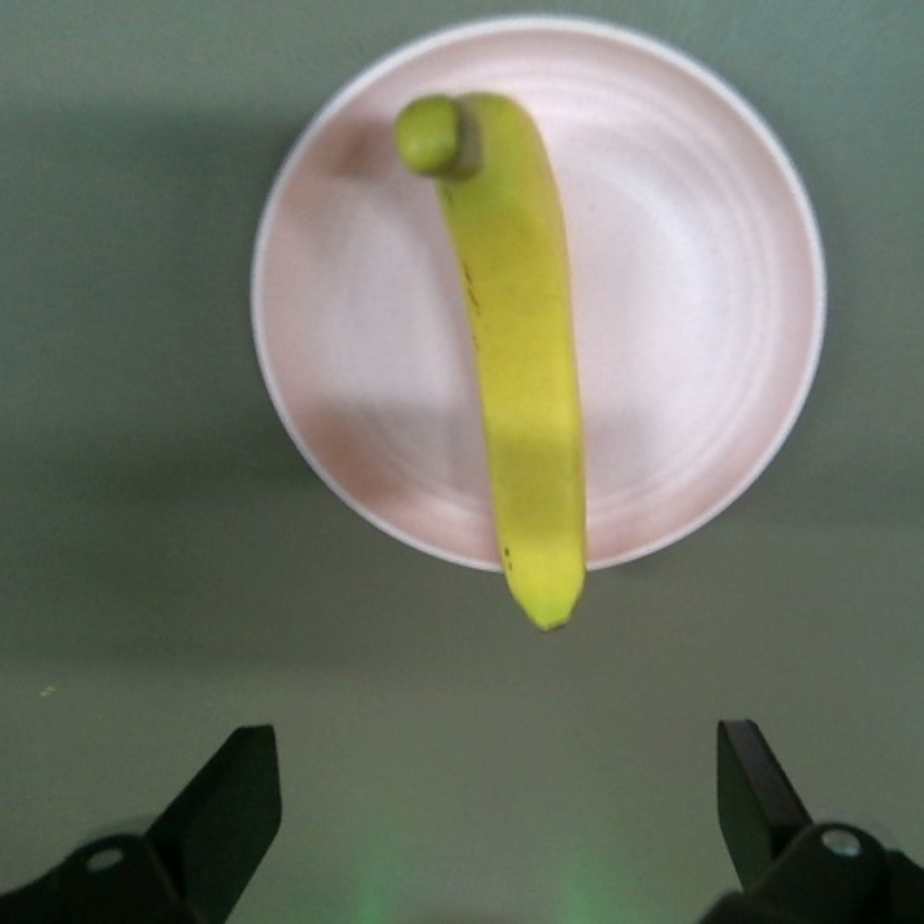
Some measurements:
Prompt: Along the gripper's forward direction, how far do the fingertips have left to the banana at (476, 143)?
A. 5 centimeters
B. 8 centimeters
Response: A.

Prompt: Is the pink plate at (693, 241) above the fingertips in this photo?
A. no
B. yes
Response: B.

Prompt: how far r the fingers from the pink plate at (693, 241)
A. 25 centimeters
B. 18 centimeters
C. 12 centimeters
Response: B.

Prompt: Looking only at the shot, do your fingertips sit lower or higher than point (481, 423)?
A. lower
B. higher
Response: A.

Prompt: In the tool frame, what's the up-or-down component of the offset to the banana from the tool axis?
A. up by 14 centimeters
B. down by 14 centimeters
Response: A.

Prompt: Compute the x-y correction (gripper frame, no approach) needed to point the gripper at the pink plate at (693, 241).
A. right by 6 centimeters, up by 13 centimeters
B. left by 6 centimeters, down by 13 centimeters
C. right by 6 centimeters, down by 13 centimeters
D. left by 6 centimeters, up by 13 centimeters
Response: A.

